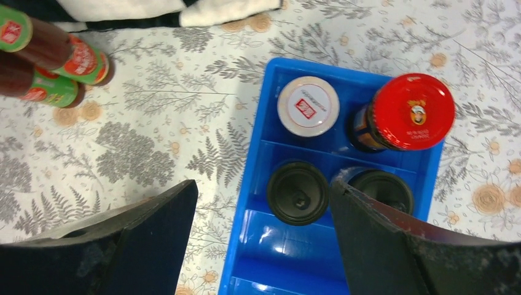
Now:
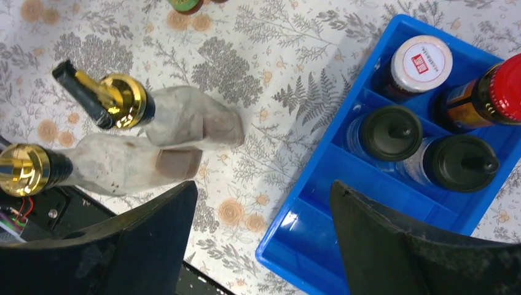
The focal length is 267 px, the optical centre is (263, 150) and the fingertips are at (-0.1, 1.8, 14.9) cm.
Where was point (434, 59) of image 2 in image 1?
[318, 100]
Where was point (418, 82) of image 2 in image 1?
[310, 128]
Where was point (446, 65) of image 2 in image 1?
[333, 101]
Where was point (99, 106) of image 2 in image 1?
out of view
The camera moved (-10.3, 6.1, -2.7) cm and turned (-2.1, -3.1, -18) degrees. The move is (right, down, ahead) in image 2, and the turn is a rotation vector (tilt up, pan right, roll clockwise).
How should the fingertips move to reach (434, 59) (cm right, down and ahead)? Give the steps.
Match in image 1: (318, 100)
Lens distortion: small
Corrected for the turn = (318, 100) rotated by (2.1, 3.1, 18) degrees = (348, 111)
Parallax in x = 348 − 434 = -86 px
Pixels from centre = 348 − 263 = 85 px
Depth = (focal length × move right − pixels from centre × move ahead) ÷ parallax = (267 × (-10.3) − 85 × (-2.7)) ÷ (-86) = (-2750.1 − (-229.5)) ÷ (-86) = -2520.6 ÷ (-86) = 29.3 cm
Right of the camera ≈ 19.1 cm
Down from the camera ≈ -10.1 cm
Offset = (right, down, depth) − fingertips = (19.1, -10.1, 29.3) − (-0.1, 1.8, 14.9) = (19.2, -11.9, 14.4) cm
Would closing now pinch that exact spot? no
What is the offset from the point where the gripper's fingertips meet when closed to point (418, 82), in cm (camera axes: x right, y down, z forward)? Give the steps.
Match in image 1: (310, 128)
Lens distortion: small
Corrected for the turn = (310, 128) rotated by (2.1, 3.1, 18) degrees = (331, 136)
Parallax in x = 331 − 418 = -87 px
Pixels from centre = 331 − 263 = 68 px
Depth = (focal length × move right − pixels from centre × move ahead) ÷ parallax = (267 × (-10.3) − 68 × (-2.7)) ÷ (-87) = (-2750.1 − (-183.6)) ÷ (-87) = -2566.5 ÷ (-87) = 29.5 cm
Right of the camera ≈ 17.4 cm
Down from the camera ≈ -7.6 cm
Offset = (right, down, depth) − fingertips = (17.4, -7.6, 29.5) − (-0.1, 1.8, 14.9) = (17.5, -9.4, 14.6) cm
Would closing now pinch that exact spot? no
